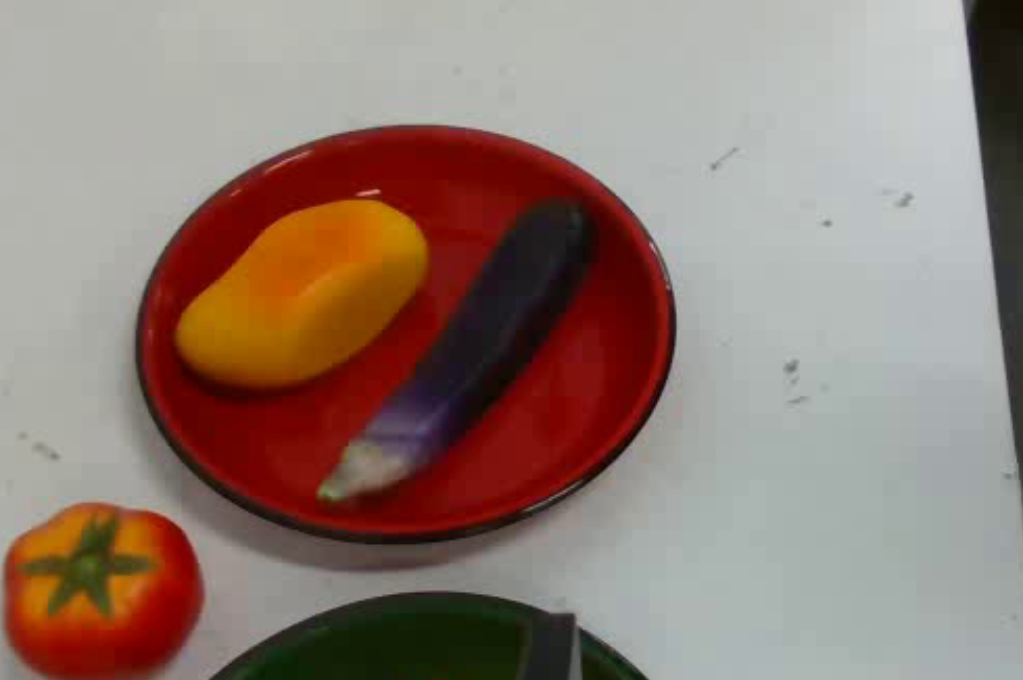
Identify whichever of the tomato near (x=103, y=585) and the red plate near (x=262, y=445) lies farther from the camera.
The red plate.
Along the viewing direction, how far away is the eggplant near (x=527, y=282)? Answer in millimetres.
593 mm.
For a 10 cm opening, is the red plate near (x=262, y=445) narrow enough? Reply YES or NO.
NO.
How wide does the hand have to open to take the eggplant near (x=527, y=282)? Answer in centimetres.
3.8 cm.
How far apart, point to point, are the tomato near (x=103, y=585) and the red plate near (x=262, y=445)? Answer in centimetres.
12.2 cm.
